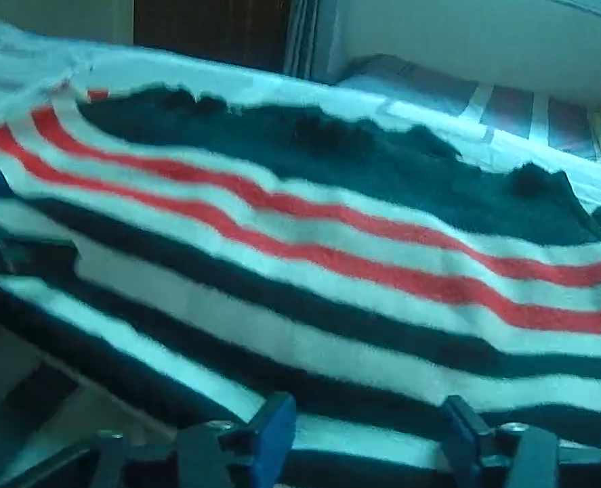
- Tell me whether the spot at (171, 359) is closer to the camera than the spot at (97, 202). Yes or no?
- yes
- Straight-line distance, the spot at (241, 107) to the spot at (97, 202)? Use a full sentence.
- The estimated distance from the spot at (97, 202) to the spot at (241, 107) is 7.2 inches.
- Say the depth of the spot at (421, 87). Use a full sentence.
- From where the picture was taken, the spot at (421, 87) is about 61.1 inches away.
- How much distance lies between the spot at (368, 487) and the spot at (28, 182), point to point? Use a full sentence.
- A string stretched from the spot at (368, 487) to the spot at (28, 182) would measure 10.8 inches.
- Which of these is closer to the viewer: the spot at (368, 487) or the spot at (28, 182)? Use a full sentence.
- In the depth comparison of the spot at (368, 487) and the spot at (28, 182), the closer one is the spot at (368, 487).
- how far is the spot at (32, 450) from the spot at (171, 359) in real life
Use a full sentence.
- The spot at (171, 359) and the spot at (32, 450) are 2.5 inches apart.
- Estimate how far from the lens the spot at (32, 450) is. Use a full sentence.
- Along the camera's viewing axis, the spot at (32, 450) is 6.0 inches out.
